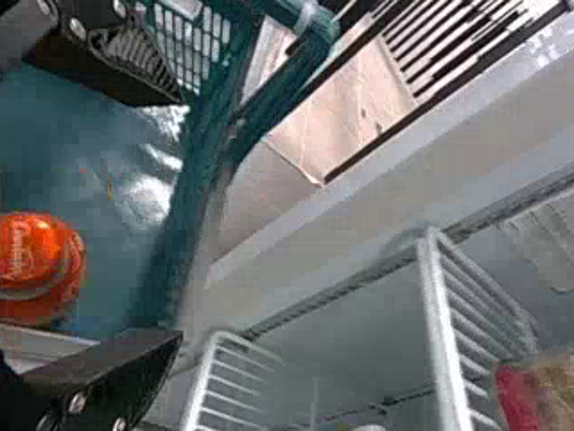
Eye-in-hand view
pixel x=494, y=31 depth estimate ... 345.5 centimeters
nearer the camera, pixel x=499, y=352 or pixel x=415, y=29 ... pixel x=499, y=352
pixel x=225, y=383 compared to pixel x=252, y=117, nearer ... pixel x=252, y=117
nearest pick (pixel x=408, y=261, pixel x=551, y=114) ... pixel x=551, y=114
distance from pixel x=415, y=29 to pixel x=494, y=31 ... 75.4 centimeters
